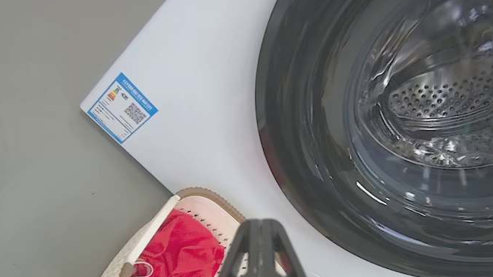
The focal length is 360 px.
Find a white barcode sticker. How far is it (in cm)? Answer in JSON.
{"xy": [122, 109], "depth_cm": 54.3}
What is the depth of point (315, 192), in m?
0.501
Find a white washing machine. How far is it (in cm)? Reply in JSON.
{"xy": [441, 90], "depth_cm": 43.1}
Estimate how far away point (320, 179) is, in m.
0.489
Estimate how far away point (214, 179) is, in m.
0.580
